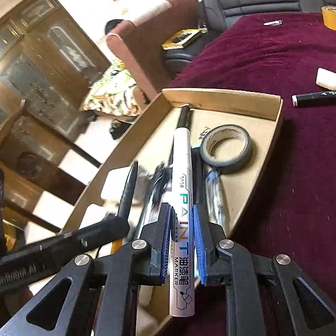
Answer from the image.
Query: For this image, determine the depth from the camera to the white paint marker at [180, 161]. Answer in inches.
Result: ~5.5 inches.
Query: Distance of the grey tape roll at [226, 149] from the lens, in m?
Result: ~0.207 metres.
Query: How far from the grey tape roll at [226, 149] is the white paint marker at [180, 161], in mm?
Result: ~91 millimetres.
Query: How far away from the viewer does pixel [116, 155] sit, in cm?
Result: ~27.5 centimetres.
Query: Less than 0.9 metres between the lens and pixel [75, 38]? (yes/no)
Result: No.
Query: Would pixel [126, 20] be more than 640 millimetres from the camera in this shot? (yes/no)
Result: Yes.
